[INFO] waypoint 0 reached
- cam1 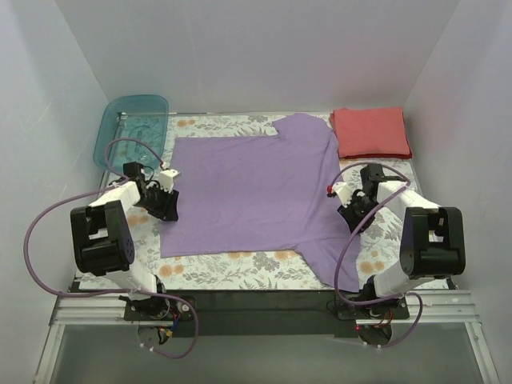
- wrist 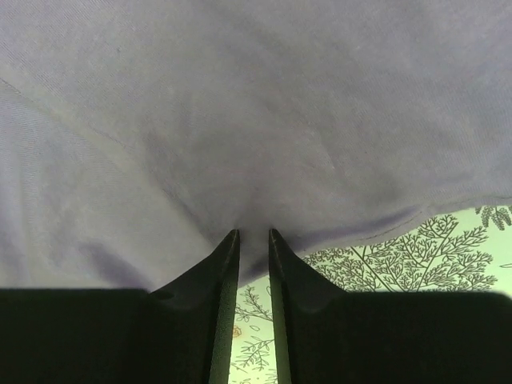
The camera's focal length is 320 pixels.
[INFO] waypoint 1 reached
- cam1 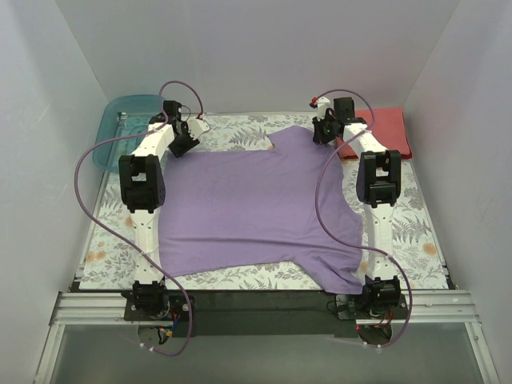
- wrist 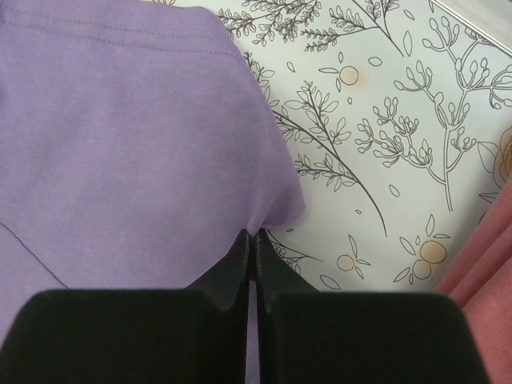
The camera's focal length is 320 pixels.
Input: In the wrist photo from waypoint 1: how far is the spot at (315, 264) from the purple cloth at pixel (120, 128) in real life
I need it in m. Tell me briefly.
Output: Looks like 0.116 metres.
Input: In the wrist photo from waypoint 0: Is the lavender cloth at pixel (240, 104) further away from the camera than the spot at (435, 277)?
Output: No
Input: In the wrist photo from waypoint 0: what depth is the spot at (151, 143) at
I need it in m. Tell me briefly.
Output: Around 0.127 metres.
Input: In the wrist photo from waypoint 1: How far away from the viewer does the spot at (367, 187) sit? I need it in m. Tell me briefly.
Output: About 0.151 metres from the camera.
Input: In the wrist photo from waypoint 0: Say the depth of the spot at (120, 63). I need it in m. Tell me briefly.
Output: Close to 0.110 metres.
